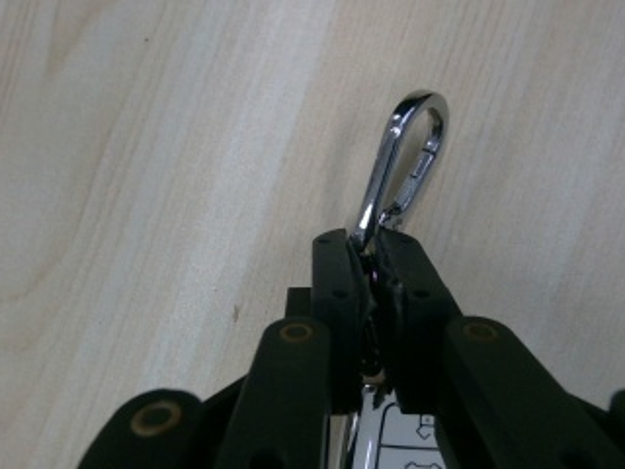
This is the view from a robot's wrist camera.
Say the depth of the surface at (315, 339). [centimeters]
about 6.8 centimeters
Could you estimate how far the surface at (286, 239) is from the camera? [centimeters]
about 11.5 centimeters
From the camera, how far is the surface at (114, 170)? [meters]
about 0.117 meters
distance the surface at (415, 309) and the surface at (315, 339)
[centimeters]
about 1.8 centimeters
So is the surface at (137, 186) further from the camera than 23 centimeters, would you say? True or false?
false
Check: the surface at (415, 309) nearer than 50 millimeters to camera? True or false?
false
